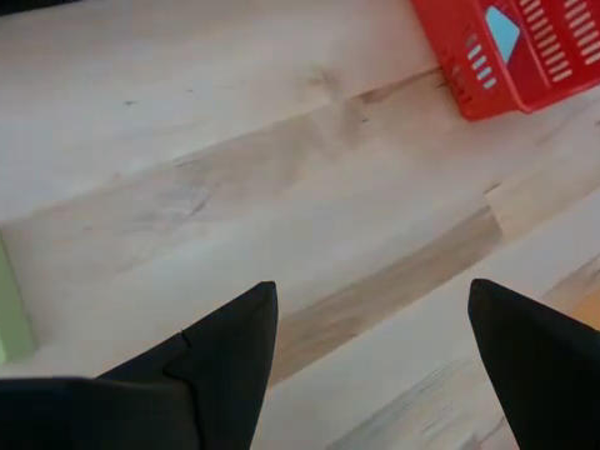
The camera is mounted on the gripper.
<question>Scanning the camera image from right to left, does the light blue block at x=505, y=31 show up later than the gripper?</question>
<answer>No</answer>
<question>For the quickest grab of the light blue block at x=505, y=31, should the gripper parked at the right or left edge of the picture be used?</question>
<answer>Right</answer>
